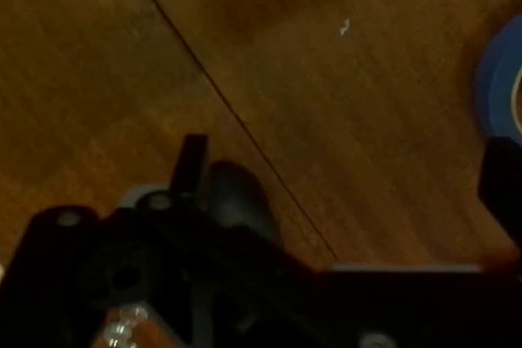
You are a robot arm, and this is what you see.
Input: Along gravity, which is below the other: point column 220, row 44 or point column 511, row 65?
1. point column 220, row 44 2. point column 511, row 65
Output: 1.
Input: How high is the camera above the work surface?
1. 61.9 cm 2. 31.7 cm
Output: 2.
